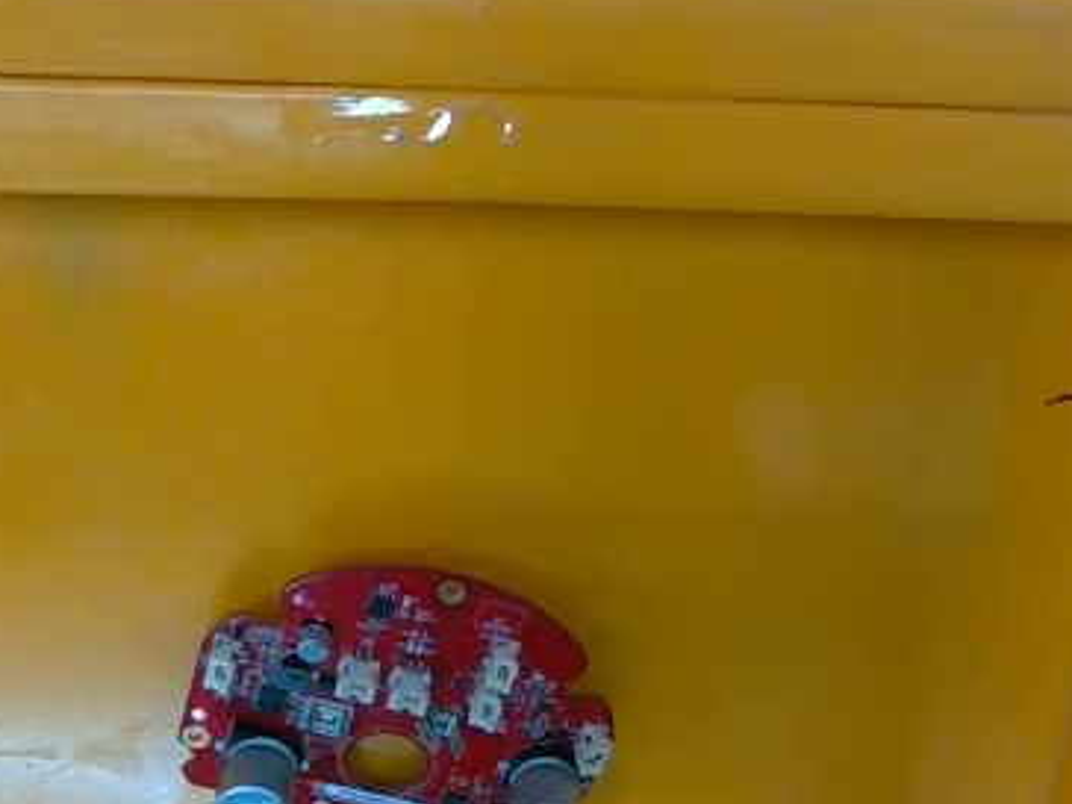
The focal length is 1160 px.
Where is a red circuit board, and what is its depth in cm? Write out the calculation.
Position in the image: (475, 678)
Endpoints: (184, 720), (611, 720)
Size in pixels = 611 - 184 = 427 px
Physical size ~ 9.3 cm
Depth = focal length * physical size / size in pixels = 1160 * 9.3 / 427 = 25.3 cm
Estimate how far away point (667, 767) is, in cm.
27.3
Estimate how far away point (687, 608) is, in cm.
25.8
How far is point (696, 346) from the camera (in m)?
0.235
